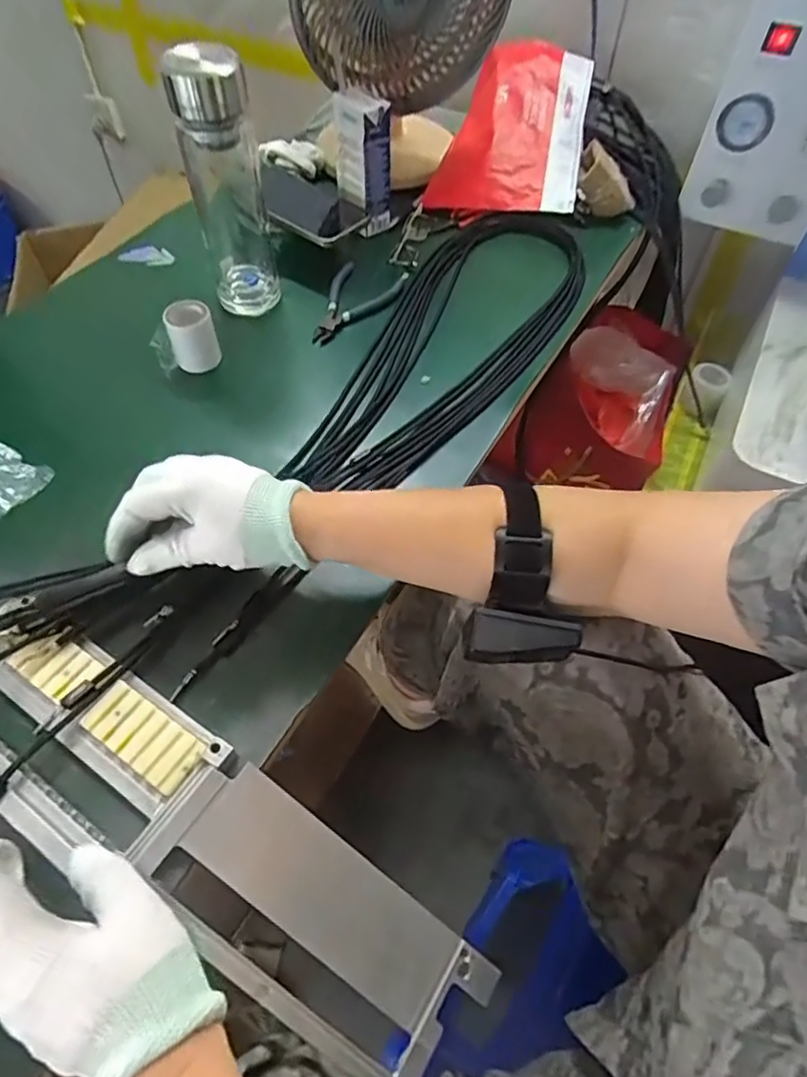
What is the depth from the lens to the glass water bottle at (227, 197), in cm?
57.1
